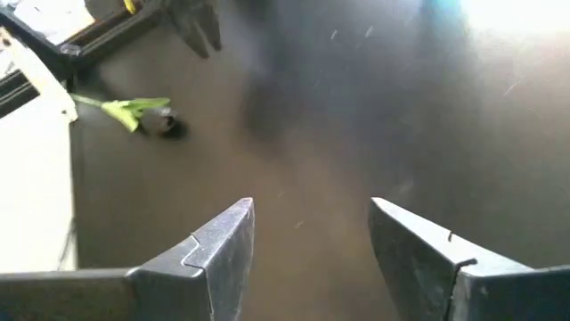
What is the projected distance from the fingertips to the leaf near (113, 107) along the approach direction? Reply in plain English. The fingertips would draw even with the leaf near (113, 107) after a forward move of 325 millimeters.
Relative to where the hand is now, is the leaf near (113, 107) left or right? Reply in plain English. Relative to my fingers, the leaf near (113, 107) is on my left.
